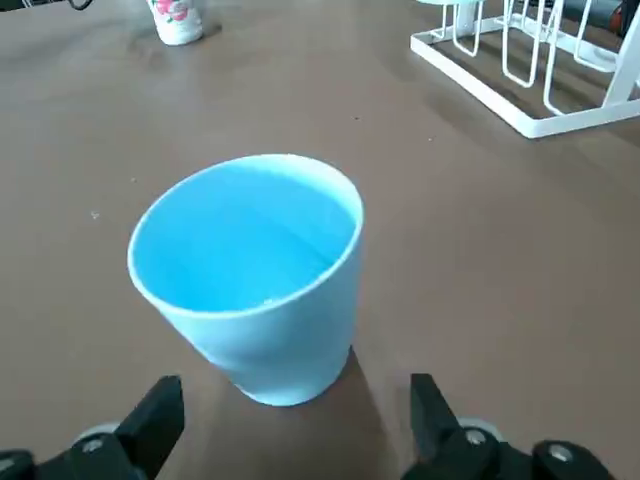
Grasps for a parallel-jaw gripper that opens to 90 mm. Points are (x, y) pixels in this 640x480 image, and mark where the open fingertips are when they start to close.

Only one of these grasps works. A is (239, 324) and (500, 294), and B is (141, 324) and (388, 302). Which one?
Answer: B

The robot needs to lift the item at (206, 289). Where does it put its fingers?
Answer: [[142, 318], [371, 238]]

